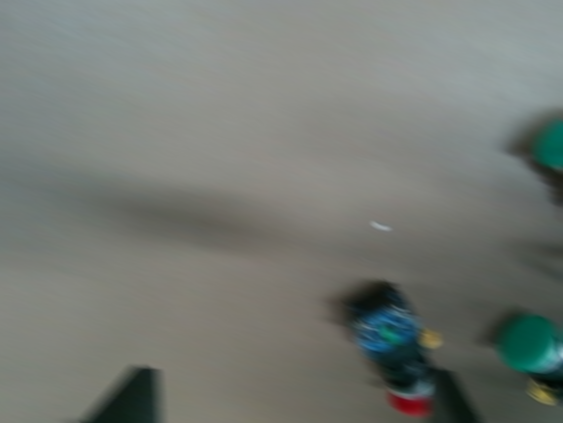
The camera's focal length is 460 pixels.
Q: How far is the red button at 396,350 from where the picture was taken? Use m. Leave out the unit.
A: 0.266
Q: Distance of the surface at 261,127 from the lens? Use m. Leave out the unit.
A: 0.256
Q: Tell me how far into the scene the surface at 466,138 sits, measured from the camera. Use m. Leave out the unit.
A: 0.256
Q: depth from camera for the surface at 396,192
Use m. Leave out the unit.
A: 0.266
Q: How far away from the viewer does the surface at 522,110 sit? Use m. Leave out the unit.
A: 0.250
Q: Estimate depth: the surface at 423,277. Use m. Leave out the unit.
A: 0.284
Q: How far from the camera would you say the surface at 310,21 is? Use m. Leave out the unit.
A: 0.239
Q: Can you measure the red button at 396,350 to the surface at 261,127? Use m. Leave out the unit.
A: 0.151
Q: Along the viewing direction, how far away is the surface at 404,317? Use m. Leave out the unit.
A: 0.262
